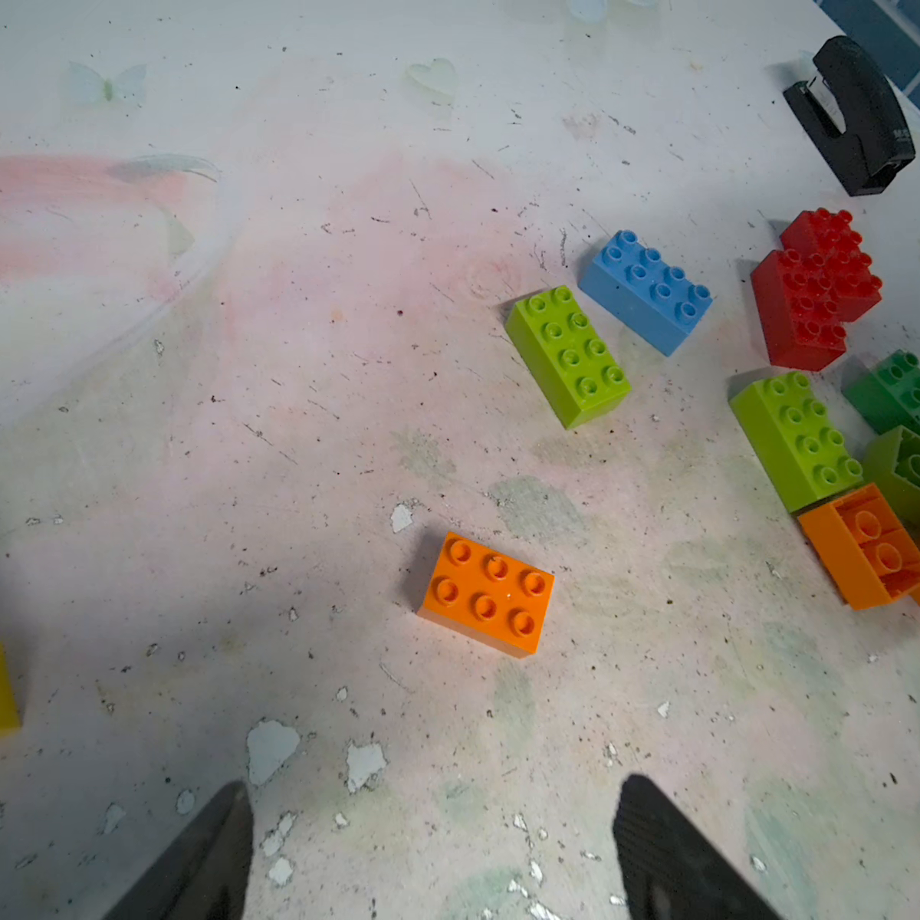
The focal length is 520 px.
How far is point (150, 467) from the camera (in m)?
0.219
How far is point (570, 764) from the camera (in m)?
0.205
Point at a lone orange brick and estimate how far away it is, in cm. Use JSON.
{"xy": [488, 592], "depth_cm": 20.2}
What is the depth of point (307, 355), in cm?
24.8
